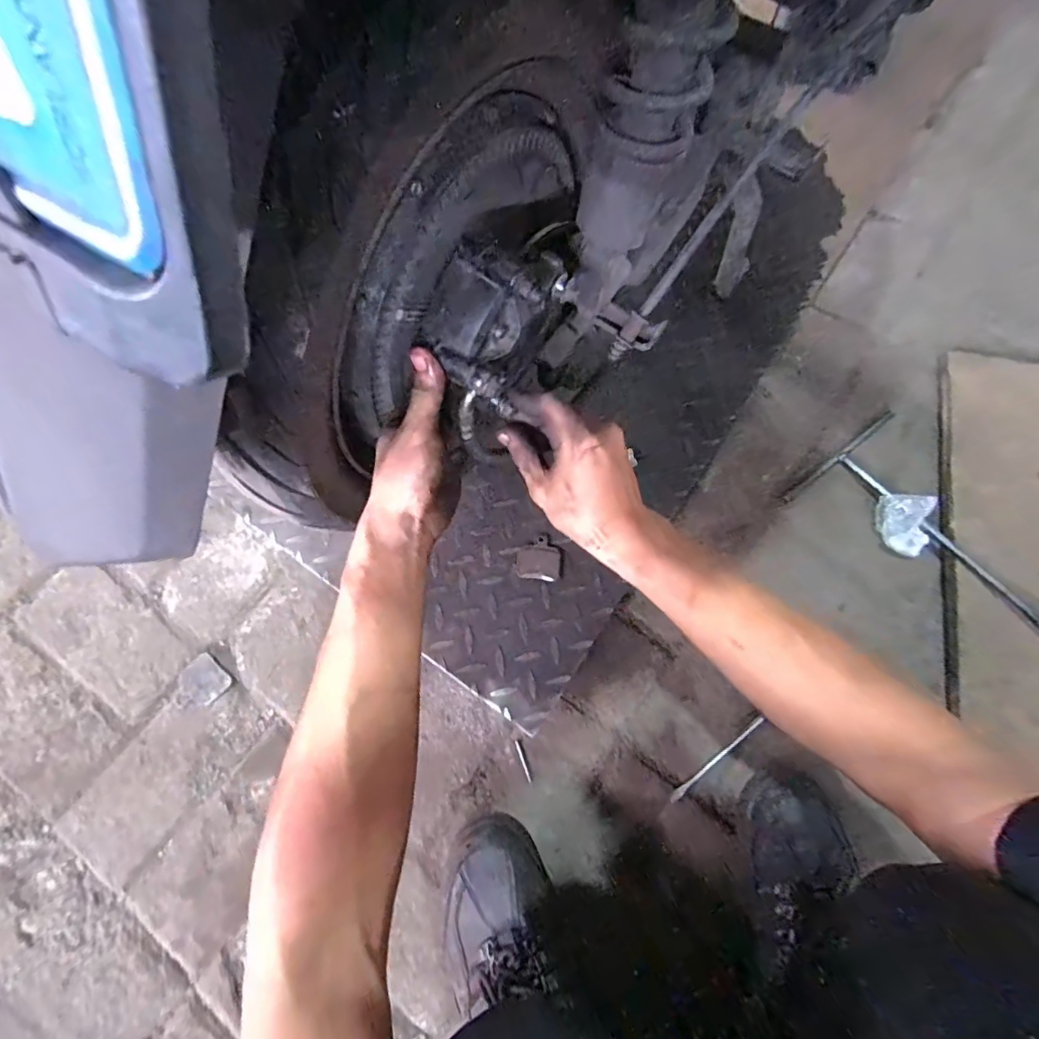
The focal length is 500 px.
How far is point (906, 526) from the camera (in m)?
0.603
